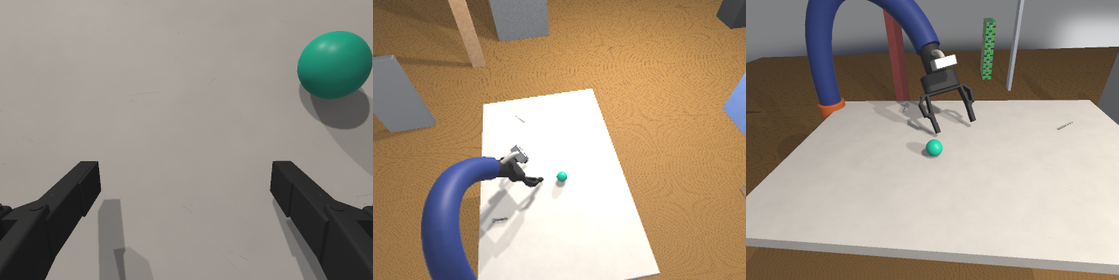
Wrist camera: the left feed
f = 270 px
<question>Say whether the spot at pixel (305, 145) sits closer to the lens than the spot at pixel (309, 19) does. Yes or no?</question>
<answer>Yes</answer>
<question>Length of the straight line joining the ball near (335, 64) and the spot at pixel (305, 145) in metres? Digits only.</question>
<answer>0.050</answer>
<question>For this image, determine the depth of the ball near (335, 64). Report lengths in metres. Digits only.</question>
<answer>0.150</answer>
